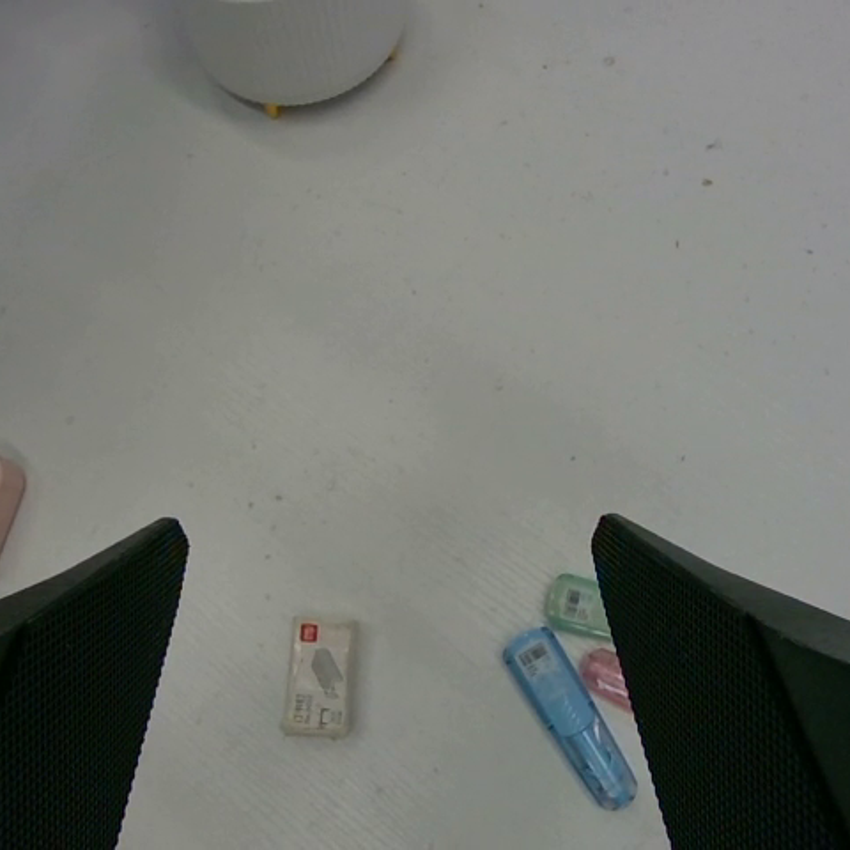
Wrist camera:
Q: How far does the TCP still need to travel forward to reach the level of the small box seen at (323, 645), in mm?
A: It's 55 millimetres.
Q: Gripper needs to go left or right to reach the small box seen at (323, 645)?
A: Left, that's it.
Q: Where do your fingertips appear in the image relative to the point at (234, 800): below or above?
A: The fingertips appear above the point at (234, 800) in the image.
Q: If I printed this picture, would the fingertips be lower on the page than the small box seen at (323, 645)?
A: No.
